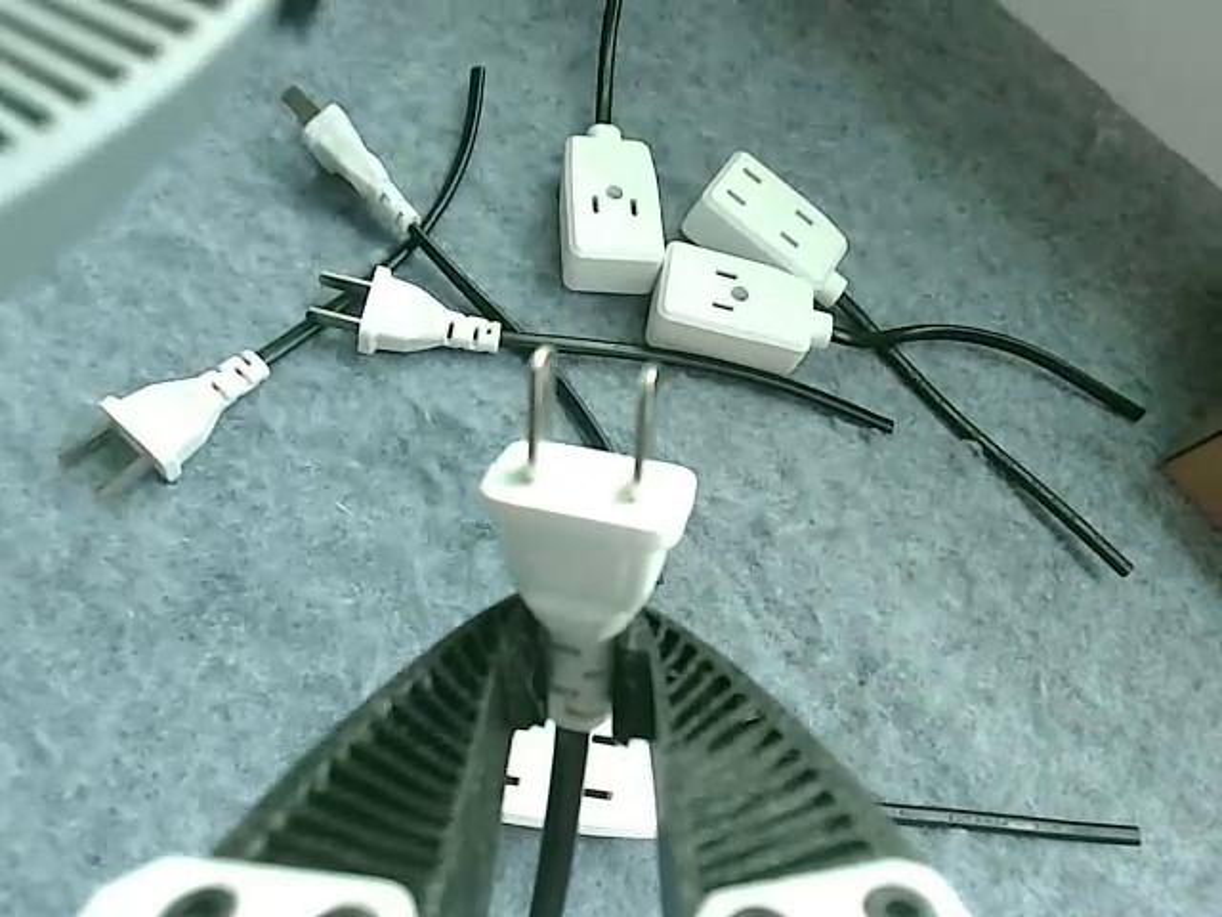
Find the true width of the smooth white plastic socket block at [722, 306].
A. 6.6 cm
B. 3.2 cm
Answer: B
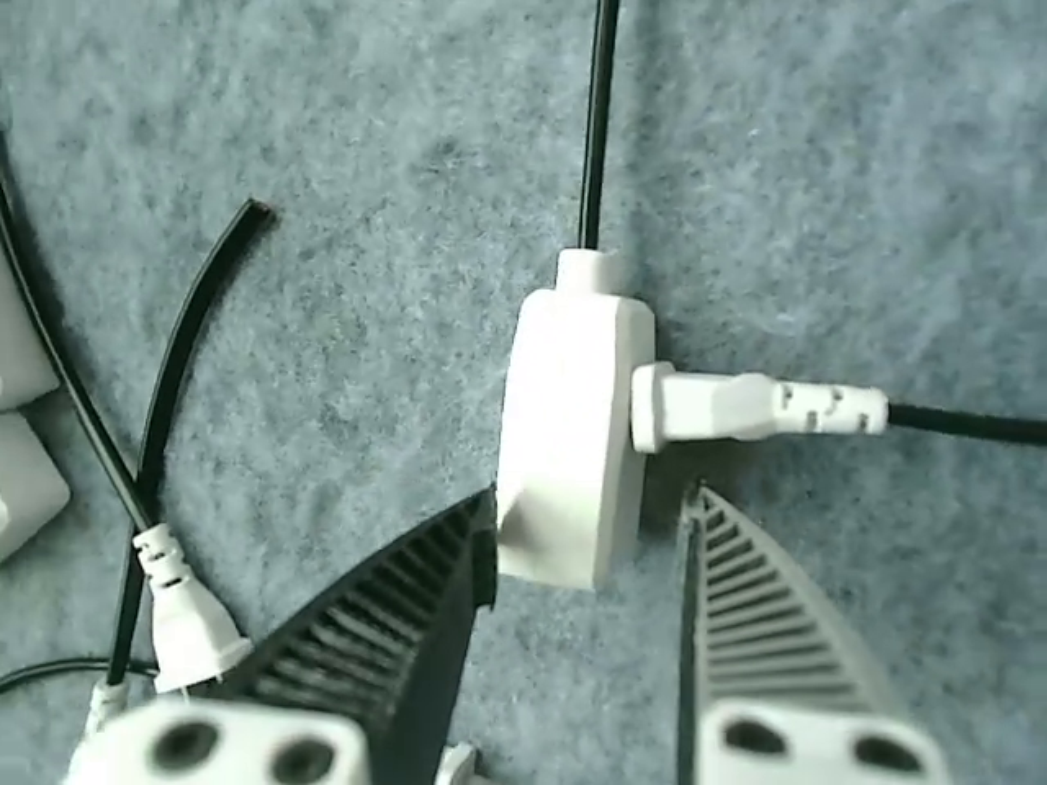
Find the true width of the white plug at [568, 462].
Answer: 2.0 cm
